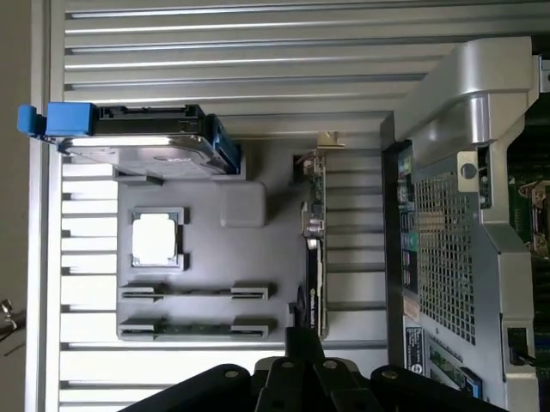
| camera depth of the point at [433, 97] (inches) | 8.7 |
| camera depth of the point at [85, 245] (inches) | 14.2 |
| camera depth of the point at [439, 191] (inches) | 9.8 |
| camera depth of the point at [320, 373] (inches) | 4.1 |
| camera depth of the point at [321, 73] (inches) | 14.2 |
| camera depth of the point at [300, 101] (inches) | 14.2 |
